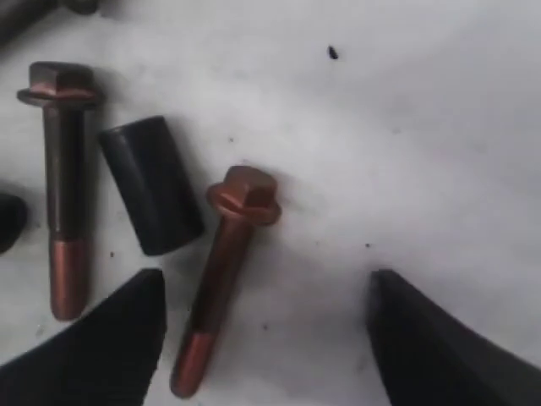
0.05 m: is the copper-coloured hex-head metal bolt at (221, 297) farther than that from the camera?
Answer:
Yes
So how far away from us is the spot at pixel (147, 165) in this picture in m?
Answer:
Around 0.107 m
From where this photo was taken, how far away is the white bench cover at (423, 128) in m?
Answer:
Around 0.113 m
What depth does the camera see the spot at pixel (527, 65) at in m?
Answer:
Around 0.108 m
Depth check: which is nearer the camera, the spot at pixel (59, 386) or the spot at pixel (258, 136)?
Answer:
The spot at pixel (59, 386)
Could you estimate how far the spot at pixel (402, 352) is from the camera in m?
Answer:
Around 0.097 m
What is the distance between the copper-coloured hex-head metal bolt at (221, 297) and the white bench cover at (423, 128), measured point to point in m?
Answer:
Around 0.074 m
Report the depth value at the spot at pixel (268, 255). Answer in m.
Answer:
Around 0.124 m
